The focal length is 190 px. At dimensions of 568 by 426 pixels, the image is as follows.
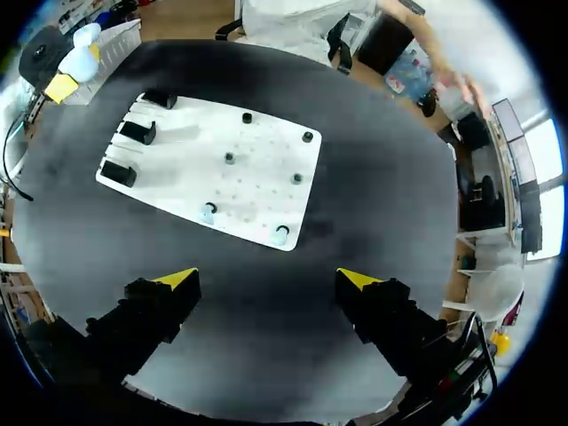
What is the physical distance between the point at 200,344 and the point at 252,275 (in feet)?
0.392

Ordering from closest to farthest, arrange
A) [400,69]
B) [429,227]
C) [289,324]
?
[289,324]
[429,227]
[400,69]

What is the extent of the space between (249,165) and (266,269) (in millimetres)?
120

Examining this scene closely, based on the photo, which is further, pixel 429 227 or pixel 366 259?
pixel 429 227

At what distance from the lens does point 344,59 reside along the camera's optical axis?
555 mm

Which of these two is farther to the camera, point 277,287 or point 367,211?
point 367,211

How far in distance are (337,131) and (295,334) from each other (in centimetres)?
28.2

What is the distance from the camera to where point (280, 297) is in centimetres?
19.9

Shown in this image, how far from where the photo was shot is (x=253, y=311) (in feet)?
0.631

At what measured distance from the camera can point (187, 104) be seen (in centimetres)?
21.7

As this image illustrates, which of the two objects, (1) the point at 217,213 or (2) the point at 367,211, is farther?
(2) the point at 367,211

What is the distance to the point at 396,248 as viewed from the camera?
23.2 centimetres

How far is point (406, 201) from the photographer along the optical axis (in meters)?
0.249

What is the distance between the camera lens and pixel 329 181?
232mm

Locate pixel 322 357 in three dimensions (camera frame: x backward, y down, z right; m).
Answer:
(-0.191, 0.207, 0.067)

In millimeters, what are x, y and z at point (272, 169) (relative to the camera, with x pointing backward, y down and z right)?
(-217, -45, -1)

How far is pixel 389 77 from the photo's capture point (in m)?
1.250

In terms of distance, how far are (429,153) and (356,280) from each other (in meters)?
0.379

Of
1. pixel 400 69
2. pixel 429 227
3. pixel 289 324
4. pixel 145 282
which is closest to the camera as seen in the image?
pixel 145 282

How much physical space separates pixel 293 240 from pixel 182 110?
0.748 ft

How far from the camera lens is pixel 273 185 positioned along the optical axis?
21.4 centimetres

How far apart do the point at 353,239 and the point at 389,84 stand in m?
1.941

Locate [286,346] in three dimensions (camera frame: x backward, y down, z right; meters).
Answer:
(-0.189, 0.176, 0.015)
